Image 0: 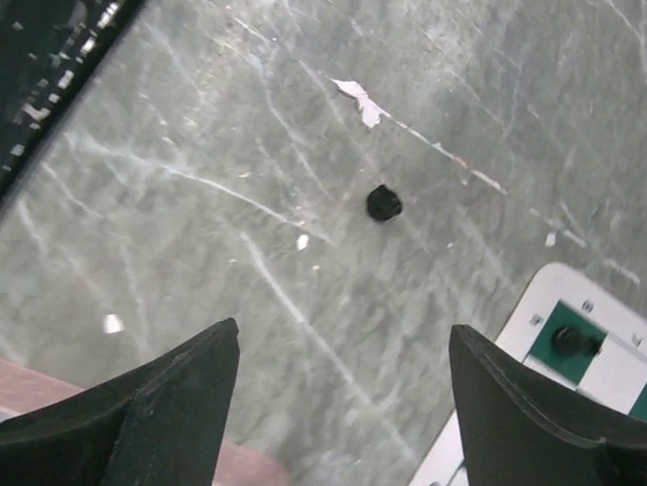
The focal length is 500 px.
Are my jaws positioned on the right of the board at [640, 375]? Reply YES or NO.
NO

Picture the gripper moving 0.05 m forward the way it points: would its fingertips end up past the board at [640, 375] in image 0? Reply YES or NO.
NO

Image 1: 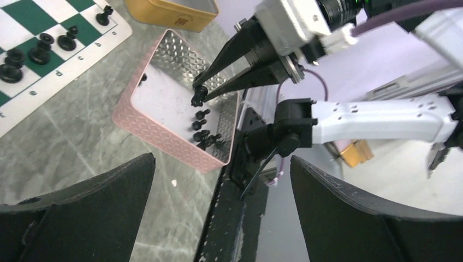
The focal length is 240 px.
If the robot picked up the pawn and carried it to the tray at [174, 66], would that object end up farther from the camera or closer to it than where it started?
farther

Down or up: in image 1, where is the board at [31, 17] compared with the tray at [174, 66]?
up

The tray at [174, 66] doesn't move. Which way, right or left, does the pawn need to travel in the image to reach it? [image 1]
right

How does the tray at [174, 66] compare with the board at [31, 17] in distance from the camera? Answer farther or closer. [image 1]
farther

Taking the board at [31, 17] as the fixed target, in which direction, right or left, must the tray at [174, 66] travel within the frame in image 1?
left

